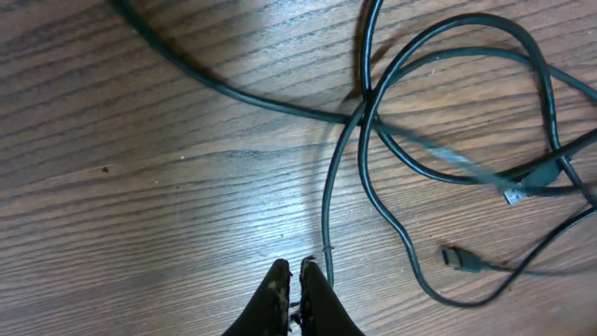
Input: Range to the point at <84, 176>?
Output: roughly 14.6 cm
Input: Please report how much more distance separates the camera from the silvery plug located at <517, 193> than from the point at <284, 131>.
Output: roughly 5.6 cm
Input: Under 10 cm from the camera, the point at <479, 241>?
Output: no
